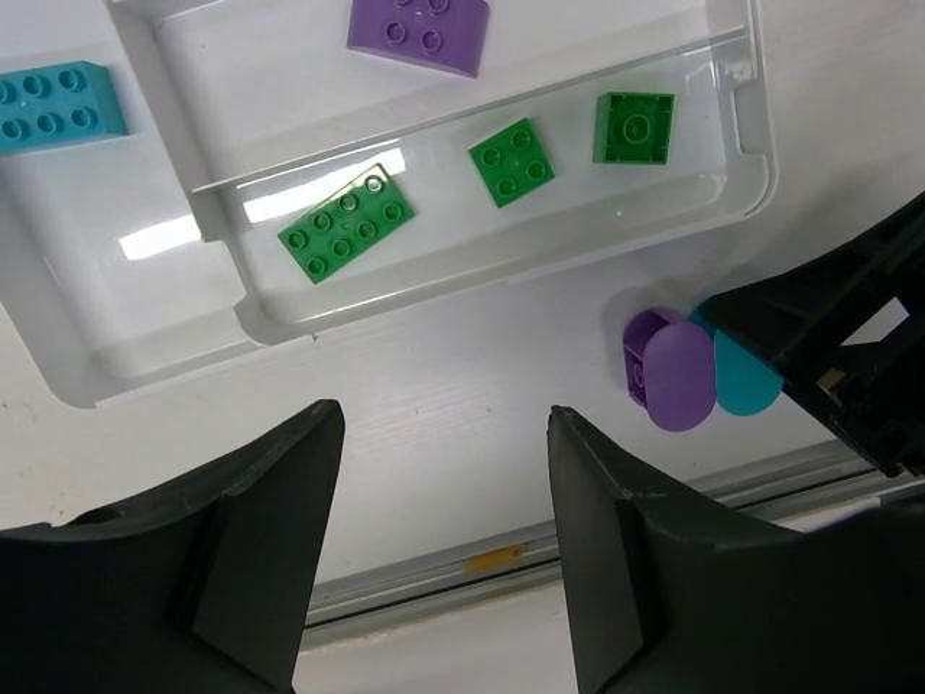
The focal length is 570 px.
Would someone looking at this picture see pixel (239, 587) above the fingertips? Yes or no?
no
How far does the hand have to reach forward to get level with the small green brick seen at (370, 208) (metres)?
0.15 metres
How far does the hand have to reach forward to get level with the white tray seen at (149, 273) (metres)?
0.14 metres
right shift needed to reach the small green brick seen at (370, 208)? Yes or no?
no
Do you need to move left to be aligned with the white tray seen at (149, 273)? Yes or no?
yes
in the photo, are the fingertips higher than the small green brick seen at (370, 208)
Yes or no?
no
